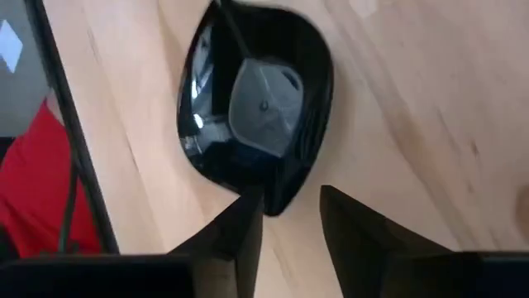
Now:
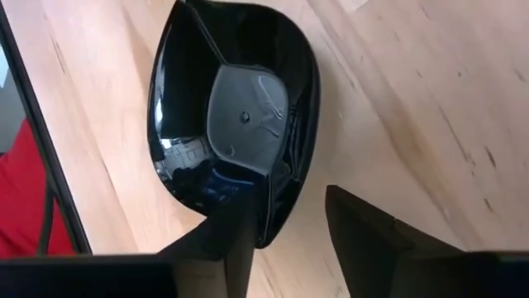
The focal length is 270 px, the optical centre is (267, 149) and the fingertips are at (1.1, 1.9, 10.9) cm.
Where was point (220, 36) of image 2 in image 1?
[248, 33]
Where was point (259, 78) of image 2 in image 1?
[279, 71]
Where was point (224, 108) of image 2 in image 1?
[245, 97]
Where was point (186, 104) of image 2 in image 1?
[214, 91]
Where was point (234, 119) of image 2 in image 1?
[254, 107]
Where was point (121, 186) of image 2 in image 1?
[143, 165]
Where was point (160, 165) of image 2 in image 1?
[191, 140]
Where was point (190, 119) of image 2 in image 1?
[217, 103]
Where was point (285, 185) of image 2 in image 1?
[295, 168]
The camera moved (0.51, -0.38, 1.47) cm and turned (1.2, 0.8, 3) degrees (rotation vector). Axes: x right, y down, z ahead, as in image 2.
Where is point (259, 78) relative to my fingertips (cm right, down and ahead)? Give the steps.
In image 1: (279, 71)
Lens distortion: small
Without the rotation = (279, 71) rotated by (-1.2, -0.8, -3) degrees = (271, 77)
Shift in x = 271 − 259 = 12 px
Pixels from centre = 271 − 267 = 4 px
Depth = (focal length × move right − pixels from centre × move ahead) ÷ shift = (270 × 0.51 − 4 × 1.47) ÷ 12 = (137.7 − 5.88) ÷ 12 = 131.82 ÷ 12 = 11.0 cm
Right of the camera = (x − centre x) × depth ÷ focal length = (259 − 267) × 11.0 ÷ 270 = -0.3 cm
Down from the camera = (y − centre y) × depth ÷ focal length = (78 − 149) × 11.0 ÷ 270 = -2.9 cm
Offset = (right, down, depth) − fingertips = (-0.3, -2.9, 11.0) − (1.1, 1.9, 10.9) = (-1.4, -4.8, 0.1) cm
Would the fingertips close on that exact spot? no
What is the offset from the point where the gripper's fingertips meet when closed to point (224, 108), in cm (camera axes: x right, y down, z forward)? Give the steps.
In image 1: (245, 97)
Lens distortion: small
Without the rotation = (245, 97) rotated by (-1.2, -0.8, -3) degrees = (239, 104)
Shift in x = 239 − 224 = 15 px
Pixels from centre = 239 − 267 = -28 px
Depth = (focal length × move right − pixels from centre × move ahead) ÷ shift = (270 × 0.51 − (-28) × 1.47) ÷ 15 = (137.7 − (-41.16)) ÷ 15 = 178.86 ÷ 15 = 11.9 cm
Right of the camera = (x − centre x) × depth ÷ focal length = (224 − 267) × 11.9 ÷ 270 = -1.9 cm
Down from the camera = (y − centre y) × depth ÷ focal length = (108 − 149) × 11.9 ÷ 270 = -1.8 cm
Offset = (right, down, depth) − fingertips = (-1.9, -1.8, 11.9) − (1.1, 1.9, 10.9) = (-3.0, -3.7, 1.0) cm
Would the fingertips close on that exact spot? no
